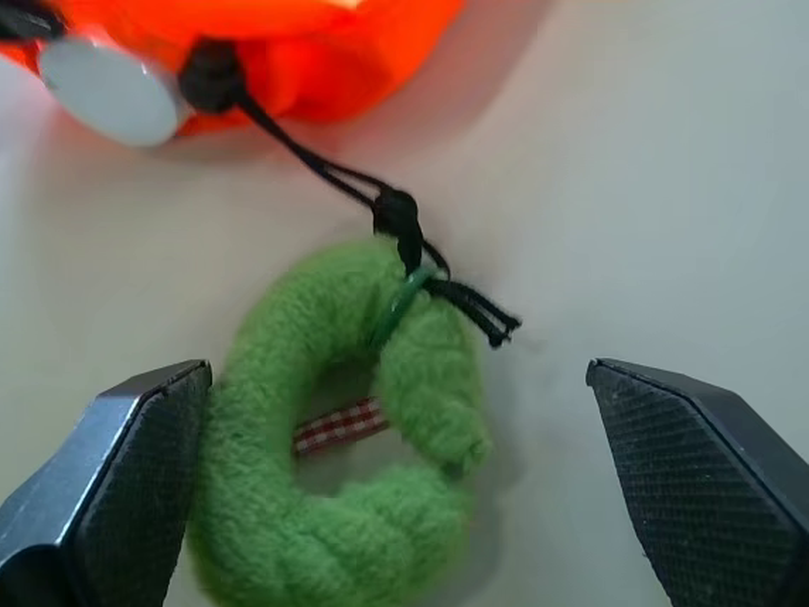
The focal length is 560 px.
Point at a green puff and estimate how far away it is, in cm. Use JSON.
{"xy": [301, 566], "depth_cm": 8.0}
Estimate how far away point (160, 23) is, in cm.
12.3
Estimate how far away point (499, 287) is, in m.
0.121
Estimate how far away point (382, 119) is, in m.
0.148
